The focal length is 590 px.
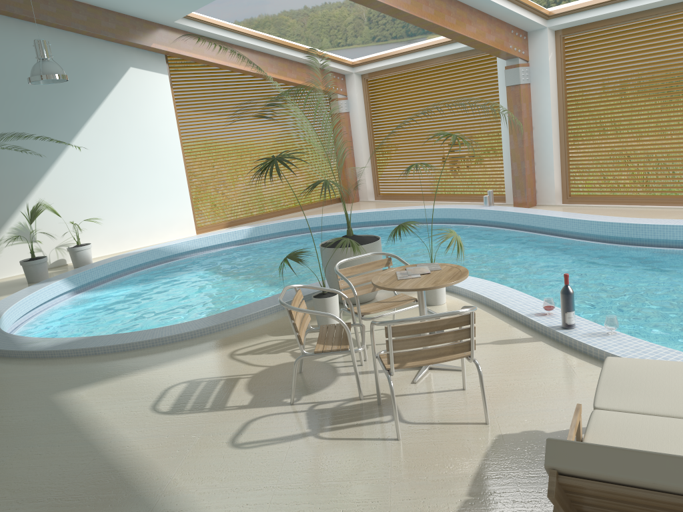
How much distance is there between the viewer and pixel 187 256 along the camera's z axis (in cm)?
1160

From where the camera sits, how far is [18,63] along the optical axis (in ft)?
33.0

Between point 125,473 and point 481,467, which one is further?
point 125,473

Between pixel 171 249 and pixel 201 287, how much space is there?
103 inches

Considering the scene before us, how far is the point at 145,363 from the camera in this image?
17.3 feet

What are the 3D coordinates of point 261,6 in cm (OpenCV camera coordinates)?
(-252, -784, 1857)

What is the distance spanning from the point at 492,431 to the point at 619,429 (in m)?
1.03

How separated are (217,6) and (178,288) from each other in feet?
41.8

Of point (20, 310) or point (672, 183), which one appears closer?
point (20, 310)

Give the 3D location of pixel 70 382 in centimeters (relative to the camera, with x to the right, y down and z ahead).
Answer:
(-231, 108, 504)

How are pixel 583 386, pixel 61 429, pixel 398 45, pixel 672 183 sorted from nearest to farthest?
pixel 583 386 < pixel 61 429 < pixel 672 183 < pixel 398 45

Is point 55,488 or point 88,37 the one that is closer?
point 55,488

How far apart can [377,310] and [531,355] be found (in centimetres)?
122

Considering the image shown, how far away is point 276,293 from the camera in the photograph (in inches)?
319

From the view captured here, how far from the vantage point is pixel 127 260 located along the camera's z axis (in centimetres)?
1050

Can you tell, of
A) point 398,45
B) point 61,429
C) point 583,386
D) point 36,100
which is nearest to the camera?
point 583,386

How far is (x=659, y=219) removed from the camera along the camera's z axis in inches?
319

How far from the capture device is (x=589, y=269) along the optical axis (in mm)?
7385

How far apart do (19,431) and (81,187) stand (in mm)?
7548

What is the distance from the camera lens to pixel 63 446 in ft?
12.8

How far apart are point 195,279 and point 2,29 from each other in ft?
17.5

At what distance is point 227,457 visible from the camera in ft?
11.6

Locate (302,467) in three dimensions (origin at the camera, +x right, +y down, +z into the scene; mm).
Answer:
(-219, 1185, 3319)
